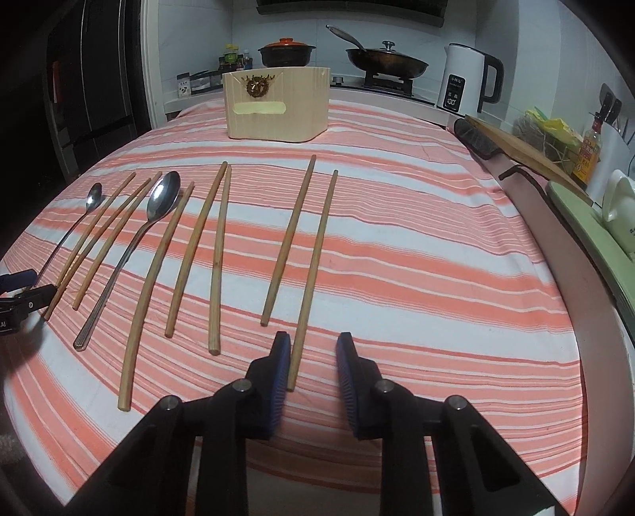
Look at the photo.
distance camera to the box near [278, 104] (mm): 297
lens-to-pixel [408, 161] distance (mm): 298
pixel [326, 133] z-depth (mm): 375
